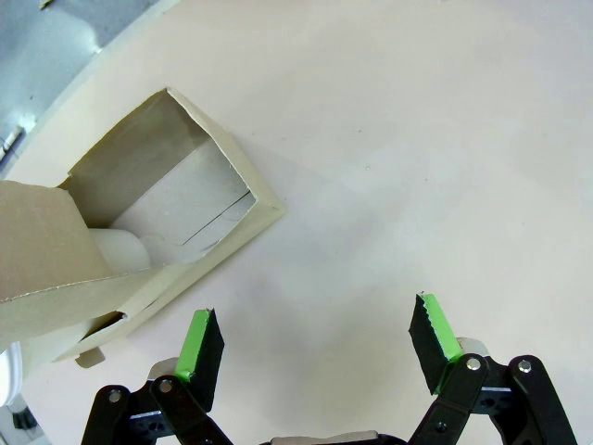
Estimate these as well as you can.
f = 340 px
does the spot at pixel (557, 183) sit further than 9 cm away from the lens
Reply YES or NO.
YES

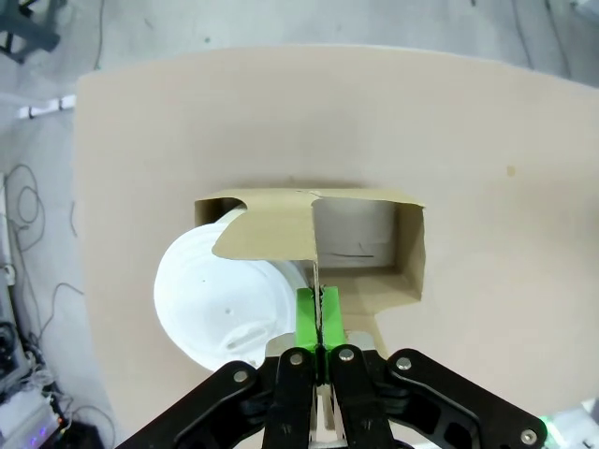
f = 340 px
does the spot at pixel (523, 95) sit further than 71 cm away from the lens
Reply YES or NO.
NO

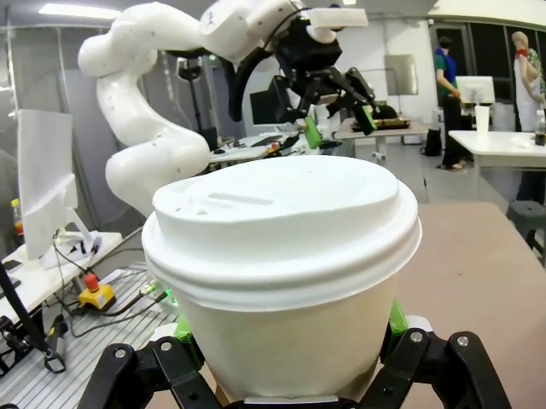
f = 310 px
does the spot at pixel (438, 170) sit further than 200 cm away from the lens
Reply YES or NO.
YES

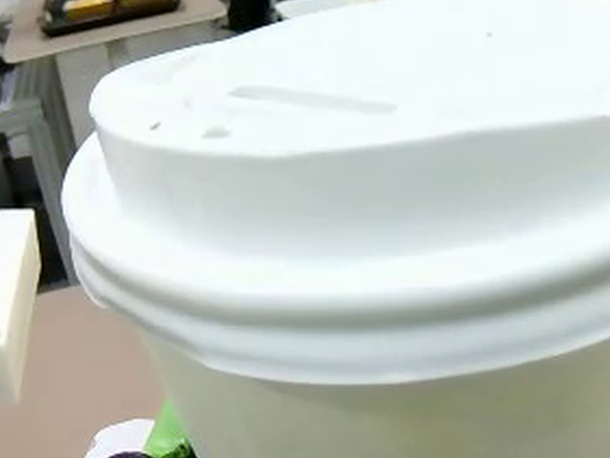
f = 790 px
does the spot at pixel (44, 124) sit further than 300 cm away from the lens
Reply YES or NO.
NO

